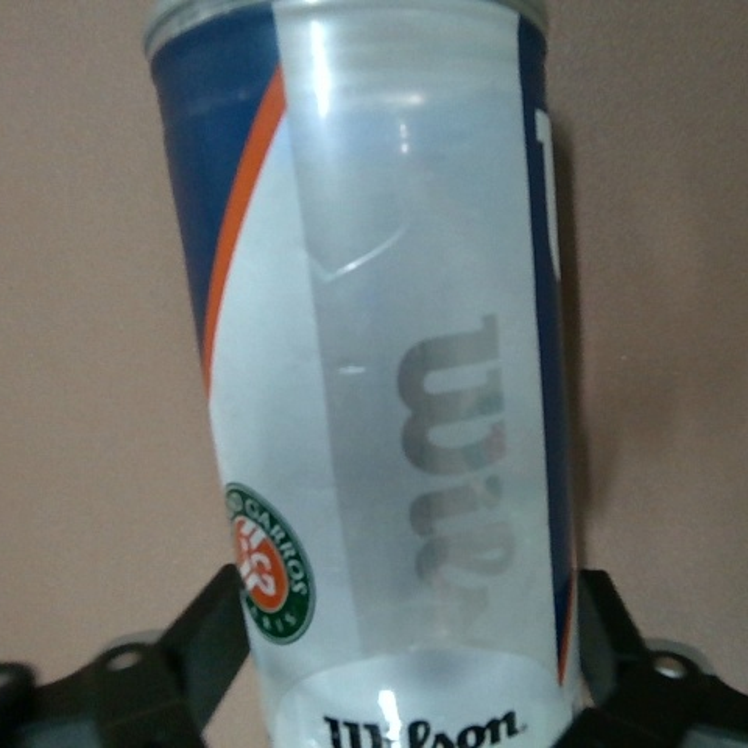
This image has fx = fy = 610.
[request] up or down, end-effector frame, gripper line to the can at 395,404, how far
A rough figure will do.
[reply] Looks like 64 mm up.
